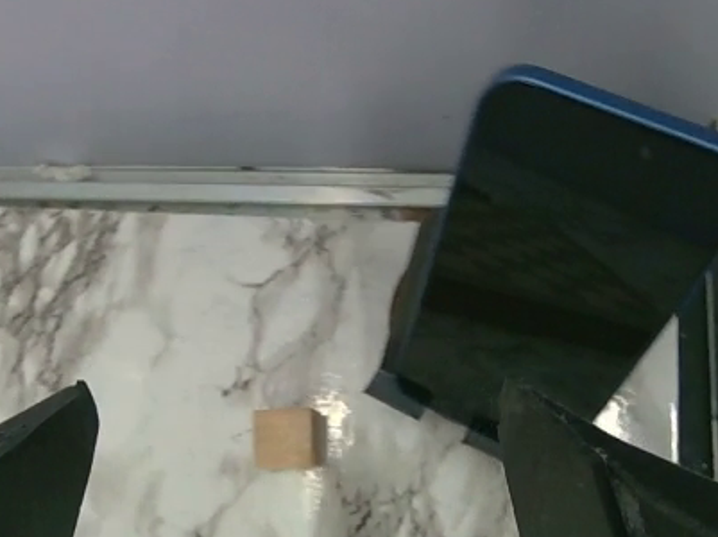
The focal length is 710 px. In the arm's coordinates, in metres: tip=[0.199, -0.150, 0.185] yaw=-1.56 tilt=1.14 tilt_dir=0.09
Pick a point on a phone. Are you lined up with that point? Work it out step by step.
Phone: at (597, 203)
Going straight down, the gripper lands at: (384, 457)
Error right in the picture ~ 0.071 m
Error up in the picture ~ 0.052 m
Picture right, in the arm's axes = (cos(yaw), sin(yaw)) = (cos(-1.56), sin(-1.56)) = (0.011, -1.000)
Picture up, in the arm's axes = (-sin(yaw), cos(yaw)) = (1.000, 0.011)
Move = error right * picture right + error up * picture up = 0.071 * (0.011, -1.000) + 0.052 * (1.000, 0.011) = (0.053, -0.070) m
New position = tip + move = (0.199, -0.150) + (0.053, -0.070) = (0.252, -0.220) m
Length of the move = sqrt(0.053**2 + (-0.070)**2) = 0.088 m
Lined up (within 0.02 m)? 0.088 >= 0.02, so no
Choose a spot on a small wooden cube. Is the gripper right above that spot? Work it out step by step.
Small wooden cube: at (290, 435)
Going straight down, the gripper lands at: (384, 457)
Error right in the picture ~ -0.037 m
Error up in the picture ~ 0.008 m
Picture right, in the arm's axes = (cos(yaw), sin(yaw)) = (cos(-1.56), sin(-1.56)) = (0.011, -1.000)
Picture up, in the arm's axes = (-sin(yaw), cos(yaw)) = (1.000, 0.011)
Move = error right * picture right + error up * picture up = -0.037 * (0.011, -1.000) + 0.008 * (1.000, 0.011) = (0.008, 0.037) m
New position = tip + move = (0.199, -0.150) + (0.008, 0.037) = (0.207, -0.113) m
Length of the move = sqrt(0.008**2 + 0.037**2) = 0.038 m
Lined up (within 0.02 m)? 0.038 >= 0.02, so no
